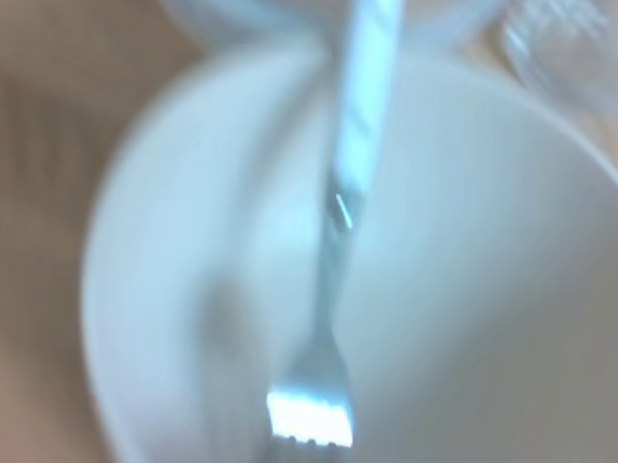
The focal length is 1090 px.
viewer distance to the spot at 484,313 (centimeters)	39.8
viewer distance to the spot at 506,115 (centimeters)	38.7
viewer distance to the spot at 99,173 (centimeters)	44.3
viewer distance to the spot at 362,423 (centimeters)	39.4
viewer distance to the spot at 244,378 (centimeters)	37.8
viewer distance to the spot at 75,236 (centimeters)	42.4
